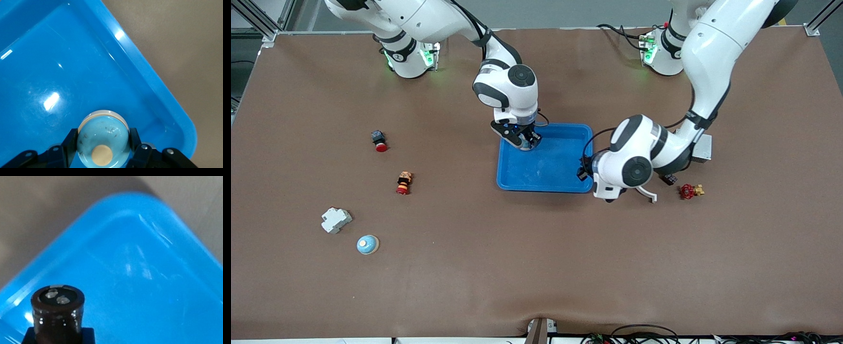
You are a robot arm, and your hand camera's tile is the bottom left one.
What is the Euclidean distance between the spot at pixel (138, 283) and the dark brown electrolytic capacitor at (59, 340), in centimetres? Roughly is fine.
11 cm
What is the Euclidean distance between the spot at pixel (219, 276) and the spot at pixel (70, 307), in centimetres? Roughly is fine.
11 cm
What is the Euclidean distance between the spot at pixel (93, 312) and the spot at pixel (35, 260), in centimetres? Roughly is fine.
9 cm
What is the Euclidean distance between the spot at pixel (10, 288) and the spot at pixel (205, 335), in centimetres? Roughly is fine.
19 cm
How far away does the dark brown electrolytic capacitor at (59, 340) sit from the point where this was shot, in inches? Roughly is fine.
5 in
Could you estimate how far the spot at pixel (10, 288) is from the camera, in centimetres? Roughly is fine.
20 cm
